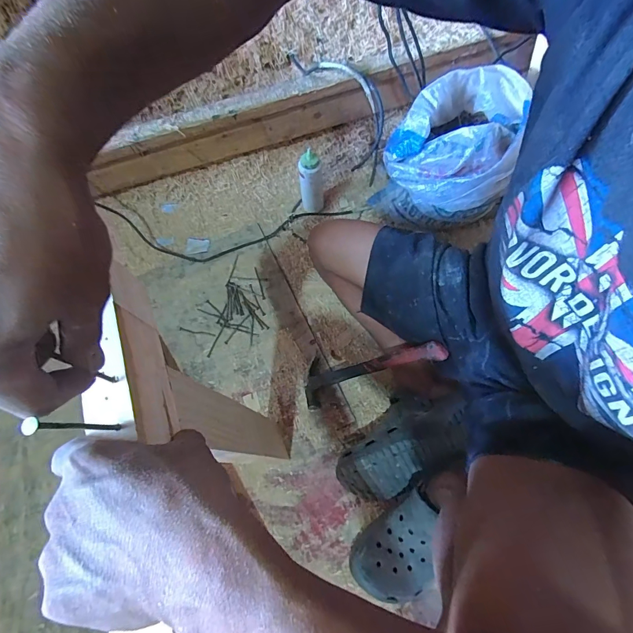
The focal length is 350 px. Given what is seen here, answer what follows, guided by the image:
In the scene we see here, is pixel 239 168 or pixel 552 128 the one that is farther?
pixel 239 168

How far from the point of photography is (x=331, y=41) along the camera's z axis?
32.52 inches

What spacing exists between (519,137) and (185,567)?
0.76 meters

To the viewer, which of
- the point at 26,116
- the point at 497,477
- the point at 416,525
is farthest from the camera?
the point at 416,525

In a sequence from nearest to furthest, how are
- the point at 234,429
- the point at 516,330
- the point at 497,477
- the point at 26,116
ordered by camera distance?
1. the point at 26,116
2. the point at 516,330
3. the point at 497,477
4. the point at 234,429

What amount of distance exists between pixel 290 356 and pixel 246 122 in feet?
1.76

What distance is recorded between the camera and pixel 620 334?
0.20 metres

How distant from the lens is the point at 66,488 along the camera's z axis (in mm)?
188

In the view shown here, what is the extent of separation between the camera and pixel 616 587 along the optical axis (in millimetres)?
223

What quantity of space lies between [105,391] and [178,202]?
799 millimetres

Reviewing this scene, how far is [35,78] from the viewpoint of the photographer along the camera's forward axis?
0.13 m

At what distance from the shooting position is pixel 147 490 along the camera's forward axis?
0.18 m

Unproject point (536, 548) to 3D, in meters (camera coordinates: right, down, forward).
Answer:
(0.152, 0.160, 0.243)

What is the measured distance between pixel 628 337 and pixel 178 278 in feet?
2.74

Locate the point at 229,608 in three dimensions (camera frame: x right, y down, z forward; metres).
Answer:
(-0.037, 0.125, 0.150)

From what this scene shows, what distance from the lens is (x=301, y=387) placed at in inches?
28.62

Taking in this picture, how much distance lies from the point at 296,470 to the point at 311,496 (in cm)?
5.3

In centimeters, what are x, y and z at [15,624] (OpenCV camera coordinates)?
(-51.1, 52.3, 59.5)

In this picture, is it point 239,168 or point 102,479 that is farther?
point 239,168

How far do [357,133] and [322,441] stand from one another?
0.78 metres

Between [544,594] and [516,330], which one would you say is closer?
[544,594]

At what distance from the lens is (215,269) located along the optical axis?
2.792 ft

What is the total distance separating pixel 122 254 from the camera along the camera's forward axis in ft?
2.85
